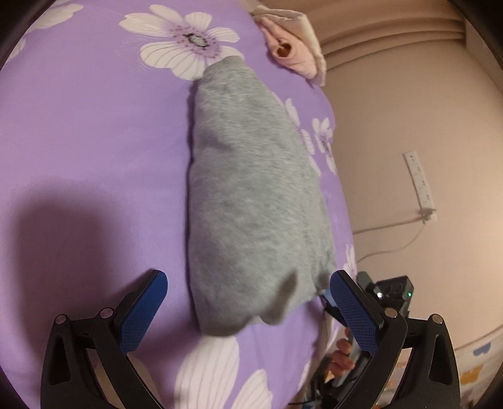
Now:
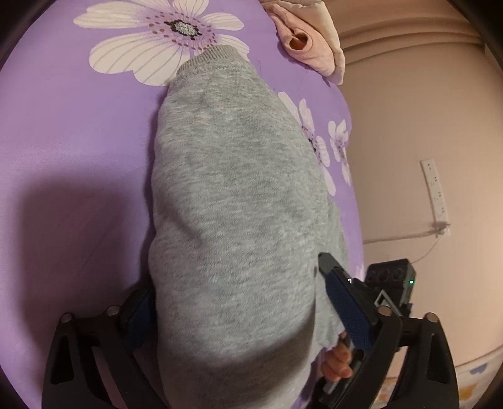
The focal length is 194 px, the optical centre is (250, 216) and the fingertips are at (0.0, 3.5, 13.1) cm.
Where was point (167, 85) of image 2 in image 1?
[194, 80]
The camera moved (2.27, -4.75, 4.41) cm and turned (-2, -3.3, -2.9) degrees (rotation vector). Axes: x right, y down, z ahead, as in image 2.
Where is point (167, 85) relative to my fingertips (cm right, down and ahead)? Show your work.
Match in image 1: (194, 80)
Lens distortion: too large to triangulate
Estimated depth ≈ 11.6 cm
Right of the camera ≈ -6.5 cm
Down from the camera ≈ -10.2 cm
From the fingertips = (right, down, depth) - fingertips = (-6.5, -10.2, 11.6) - (0.0, 3.5, 13.1) = (-6.5, -13.7, -1.5) cm
Would closing now pinch that exact spot? no
